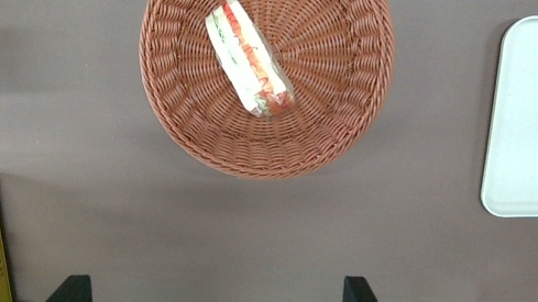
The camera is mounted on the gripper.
Is the basket at pixel (174, 108) located right or left of the gripper in the camera view? -> left
Down or up in the picture: which way must the sandwich at pixel (248, 58) go to end up at the basket at pixel (174, 108)? -> down
